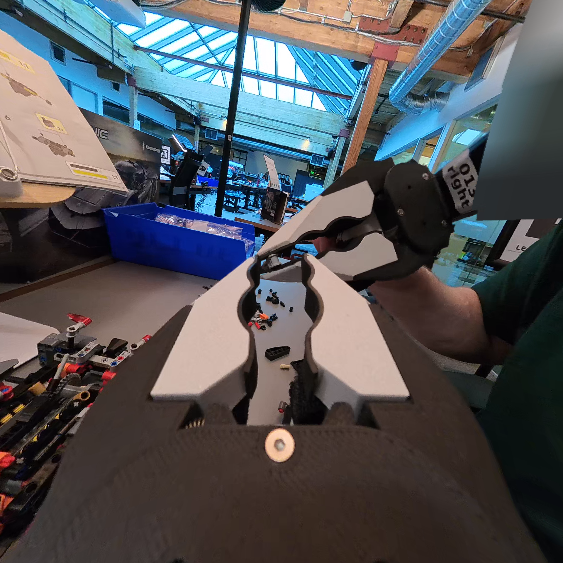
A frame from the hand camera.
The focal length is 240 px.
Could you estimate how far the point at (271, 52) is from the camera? 4998 millimeters
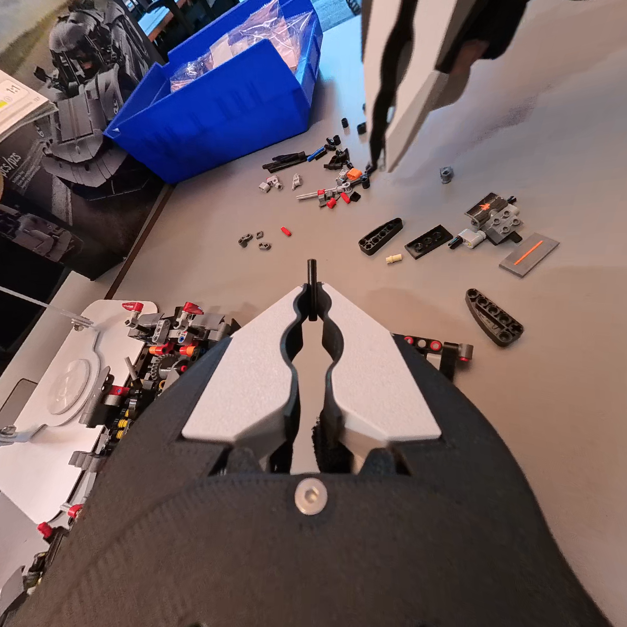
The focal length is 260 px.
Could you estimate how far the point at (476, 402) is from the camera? 152 millimeters
